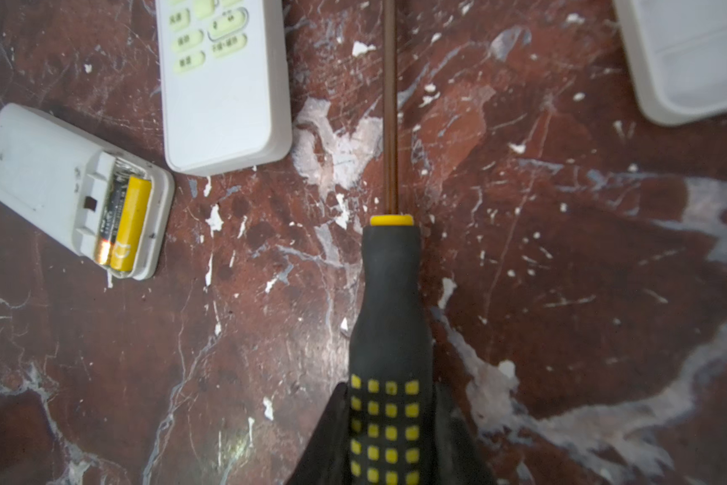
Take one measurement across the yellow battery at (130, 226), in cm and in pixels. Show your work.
True size ≈ 4.2 cm
Endpoints: (120, 270), (141, 179)
Size in pixels = √((141 − 120)² + (270 − 179)²) = 93 px
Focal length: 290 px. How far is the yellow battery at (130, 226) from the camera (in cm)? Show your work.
Distance from the camera = focal length × true size / size in pixels = 290 × 4.2 / 93 = 13.1 cm
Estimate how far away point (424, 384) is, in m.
0.07
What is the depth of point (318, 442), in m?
0.06
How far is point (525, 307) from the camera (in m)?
0.09
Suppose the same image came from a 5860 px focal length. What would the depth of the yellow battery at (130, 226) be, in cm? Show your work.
Distance from the camera = focal length × true size / size in pixels = 5860 × 4.2 / 93 = 264.6 cm
